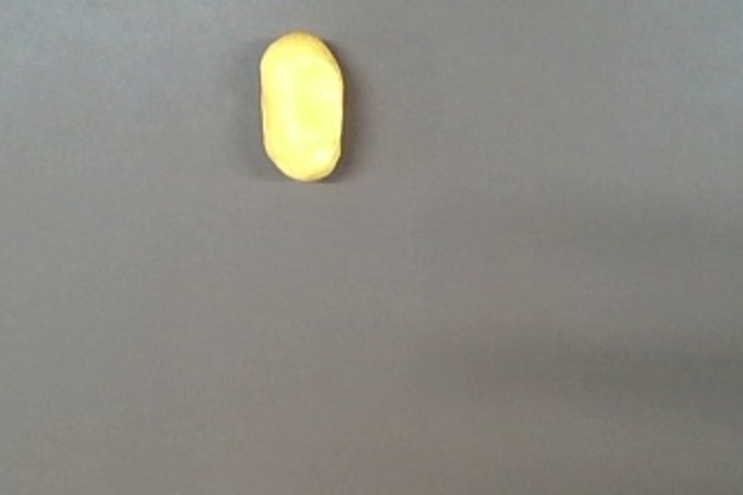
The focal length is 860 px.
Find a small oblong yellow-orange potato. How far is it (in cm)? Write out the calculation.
Position in the image: (301, 78)
Edge pixels: (301, 32), (301, 180)
Apparent size = 180 - 32 = 148 px
Real size ≈ 9.3 cm
Distance from the camera = focal length * real size / apparent size = 860 * 9.3 / 148 = 54.0 cm
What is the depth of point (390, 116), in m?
0.587
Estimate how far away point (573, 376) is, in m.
0.616
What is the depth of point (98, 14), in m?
0.585
